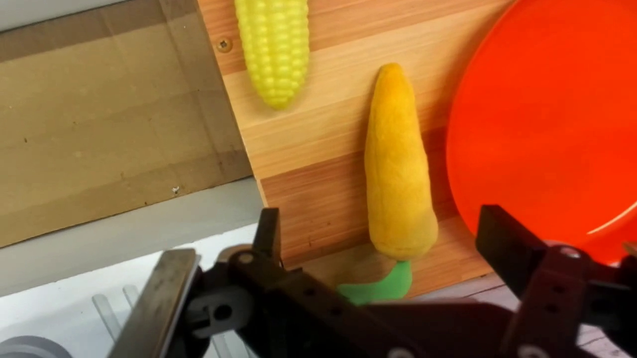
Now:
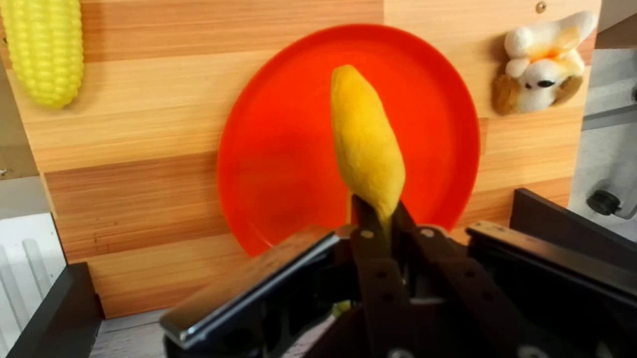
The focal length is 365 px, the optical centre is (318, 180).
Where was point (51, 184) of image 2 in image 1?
[267, 191]
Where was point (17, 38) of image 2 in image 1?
[255, 33]
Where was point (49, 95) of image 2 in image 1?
[285, 92]
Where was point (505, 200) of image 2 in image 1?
out of view
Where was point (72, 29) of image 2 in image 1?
[303, 16]
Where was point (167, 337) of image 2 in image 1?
on the gripper
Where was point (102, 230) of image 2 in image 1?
[315, 233]
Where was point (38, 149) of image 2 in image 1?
[254, 156]
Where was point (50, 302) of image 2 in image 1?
hidden
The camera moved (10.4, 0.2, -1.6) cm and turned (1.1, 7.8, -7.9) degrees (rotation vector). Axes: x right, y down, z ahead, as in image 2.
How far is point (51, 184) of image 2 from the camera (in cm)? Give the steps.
In image 1: (267, 191)
Lens distortion: small
Without the rotation = (267, 191) rotated by (-1.1, -7.8, 7.9) degrees = (214, 188)
Parallax in x = 214 - 51 = 163 px
Pixels from centre = 214 - 318 = -104 px
Depth = (focal length * move right - pixels from centre * move ahead) / parallax = (365 * 10.4 - (-104) * (-1.6)) / 163 = (3796 - 166.4) / 163 = 3629.6 / 163 = 22.3 cm
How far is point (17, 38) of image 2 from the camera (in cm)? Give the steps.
In image 1: (255, 33)
Lens distortion: small
Without the rotation = (255, 33) rotated by (-1.1, -7.8, 7.9) degrees = (224, 26)
Parallax in x = 224 - 17 = 207 px
Pixels from centre = 224 - 318 = -94 px
Depth = (focal length * move right - pixels from centre * move ahead) / parallax = (365 * 10.4 - (-94) * (-1.6)) / 207 = (3796 - 150.4) / 207 = 3645.6 / 207 = 17.6 cm
